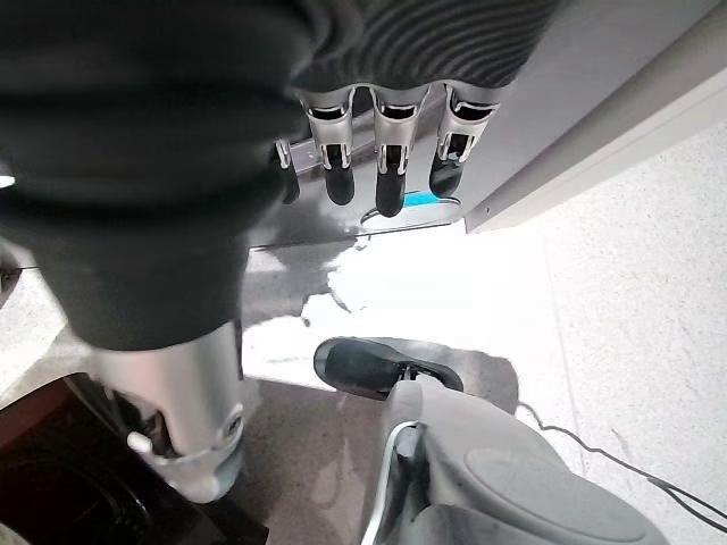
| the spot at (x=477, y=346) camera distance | 515 mm |
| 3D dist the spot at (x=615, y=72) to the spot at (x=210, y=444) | 243 mm |
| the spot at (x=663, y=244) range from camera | 516 mm |
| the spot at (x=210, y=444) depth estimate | 104 mm |
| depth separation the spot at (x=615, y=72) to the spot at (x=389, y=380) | 290 mm |
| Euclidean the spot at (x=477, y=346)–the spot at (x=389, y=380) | 145 mm |
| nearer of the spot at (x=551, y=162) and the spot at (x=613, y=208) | the spot at (x=551, y=162) |
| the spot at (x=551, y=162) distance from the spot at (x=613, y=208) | 352 mm |
